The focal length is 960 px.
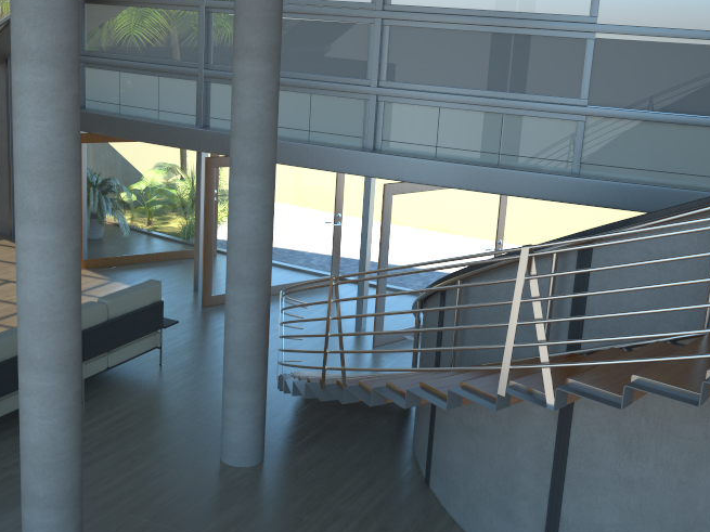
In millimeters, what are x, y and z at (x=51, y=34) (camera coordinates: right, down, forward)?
(-1703, -1302, 5373)

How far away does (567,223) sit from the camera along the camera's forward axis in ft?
63.4

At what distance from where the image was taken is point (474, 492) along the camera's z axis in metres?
7.33

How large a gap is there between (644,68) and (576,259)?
15.7 feet

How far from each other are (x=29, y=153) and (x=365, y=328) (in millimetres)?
7039

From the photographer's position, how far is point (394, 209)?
11.2 metres

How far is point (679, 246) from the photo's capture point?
5.57m

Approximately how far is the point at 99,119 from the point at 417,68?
4847 mm

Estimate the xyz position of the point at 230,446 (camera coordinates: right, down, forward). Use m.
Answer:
(-1.07, 1.55, 8.30)

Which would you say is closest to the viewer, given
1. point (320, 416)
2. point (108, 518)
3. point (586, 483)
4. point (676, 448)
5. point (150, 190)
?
point (676, 448)

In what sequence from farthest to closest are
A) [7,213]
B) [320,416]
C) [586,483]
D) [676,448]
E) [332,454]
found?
1. [7,213]
2. [320,416]
3. [332,454]
4. [586,483]
5. [676,448]

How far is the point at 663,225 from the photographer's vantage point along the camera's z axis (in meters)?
4.24

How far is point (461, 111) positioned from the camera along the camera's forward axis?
11.0m

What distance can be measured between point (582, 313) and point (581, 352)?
258mm

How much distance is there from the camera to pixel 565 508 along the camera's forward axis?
6.46 m

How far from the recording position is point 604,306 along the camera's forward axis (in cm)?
601

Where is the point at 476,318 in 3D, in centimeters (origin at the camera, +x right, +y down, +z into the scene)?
(91, 39, 718)

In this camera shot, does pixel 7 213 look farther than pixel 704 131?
Yes

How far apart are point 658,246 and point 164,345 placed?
6.83 m

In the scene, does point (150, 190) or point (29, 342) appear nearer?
point (29, 342)

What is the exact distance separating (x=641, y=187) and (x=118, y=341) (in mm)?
5656

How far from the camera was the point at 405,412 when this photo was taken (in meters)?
9.67

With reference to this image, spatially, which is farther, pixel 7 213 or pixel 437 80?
pixel 7 213
